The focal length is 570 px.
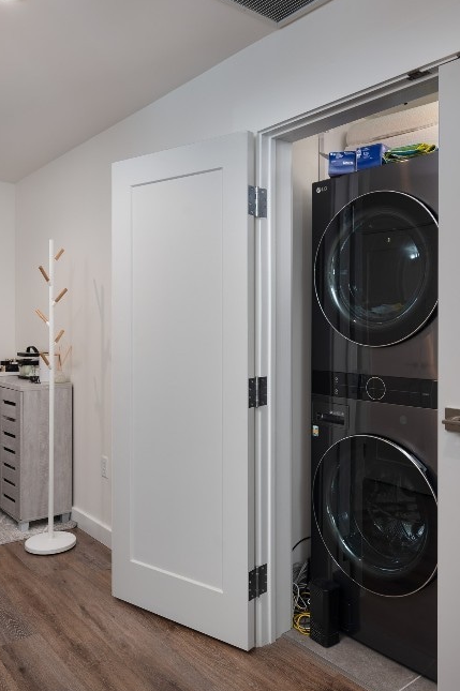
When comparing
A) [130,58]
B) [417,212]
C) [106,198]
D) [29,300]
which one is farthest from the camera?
[29,300]

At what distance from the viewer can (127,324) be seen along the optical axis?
270 cm

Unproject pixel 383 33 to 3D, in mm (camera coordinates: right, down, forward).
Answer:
(501, -1020, 1835)

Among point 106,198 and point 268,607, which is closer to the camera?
point 268,607

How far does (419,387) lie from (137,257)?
1.37m

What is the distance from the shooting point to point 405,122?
2.70 meters

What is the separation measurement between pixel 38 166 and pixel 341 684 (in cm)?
380

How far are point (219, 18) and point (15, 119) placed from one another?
1614 millimetres

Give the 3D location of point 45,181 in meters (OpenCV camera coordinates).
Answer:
(-1.37, -1.22, 4.20)

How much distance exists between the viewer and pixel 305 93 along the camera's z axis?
6.95ft

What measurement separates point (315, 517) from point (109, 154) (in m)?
2.34

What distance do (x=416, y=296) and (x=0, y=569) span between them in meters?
2.54

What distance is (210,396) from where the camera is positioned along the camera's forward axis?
2.40 m

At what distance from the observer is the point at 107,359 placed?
3.48 meters

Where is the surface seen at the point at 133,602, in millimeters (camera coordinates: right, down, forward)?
(-444, 1181, 2683)

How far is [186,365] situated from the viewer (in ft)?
8.12

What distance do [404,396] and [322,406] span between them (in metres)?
0.42

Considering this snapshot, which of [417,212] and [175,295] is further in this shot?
[175,295]

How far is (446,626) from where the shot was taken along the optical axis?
1.75 m

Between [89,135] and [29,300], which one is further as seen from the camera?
[29,300]

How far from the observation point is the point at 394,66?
5.94 ft

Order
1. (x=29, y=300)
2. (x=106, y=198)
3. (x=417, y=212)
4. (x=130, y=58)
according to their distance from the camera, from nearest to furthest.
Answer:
(x=417, y=212), (x=130, y=58), (x=106, y=198), (x=29, y=300)

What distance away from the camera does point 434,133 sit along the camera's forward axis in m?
2.59
